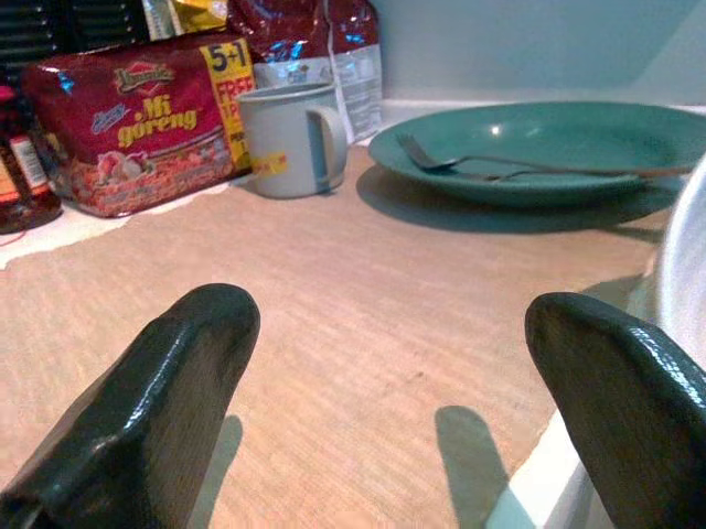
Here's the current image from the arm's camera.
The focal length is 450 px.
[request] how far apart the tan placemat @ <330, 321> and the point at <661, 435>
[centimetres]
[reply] The distance is about 15 cm.
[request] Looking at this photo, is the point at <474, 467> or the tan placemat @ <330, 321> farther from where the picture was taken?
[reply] The tan placemat @ <330, 321>, it's more distant.
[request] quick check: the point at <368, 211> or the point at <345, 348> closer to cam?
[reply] That's the point at <345, 348>.
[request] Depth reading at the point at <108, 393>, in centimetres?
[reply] That's 6 cm.
